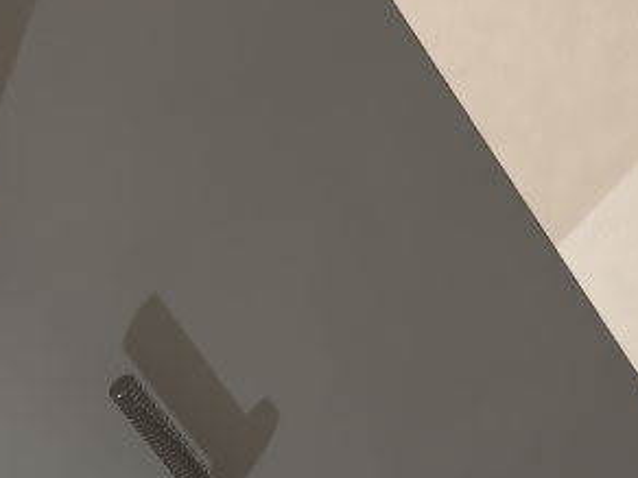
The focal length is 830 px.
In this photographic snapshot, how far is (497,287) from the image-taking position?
31.7 cm

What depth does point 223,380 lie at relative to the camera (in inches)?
10.85

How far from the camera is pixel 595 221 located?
52.79 inches

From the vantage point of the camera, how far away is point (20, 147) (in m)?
0.229

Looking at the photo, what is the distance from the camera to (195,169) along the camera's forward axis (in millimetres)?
254

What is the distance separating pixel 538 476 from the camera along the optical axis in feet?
1.151

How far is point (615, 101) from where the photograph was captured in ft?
4.265

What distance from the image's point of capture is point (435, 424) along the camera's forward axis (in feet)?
1.051

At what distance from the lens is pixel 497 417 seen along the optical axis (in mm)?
333
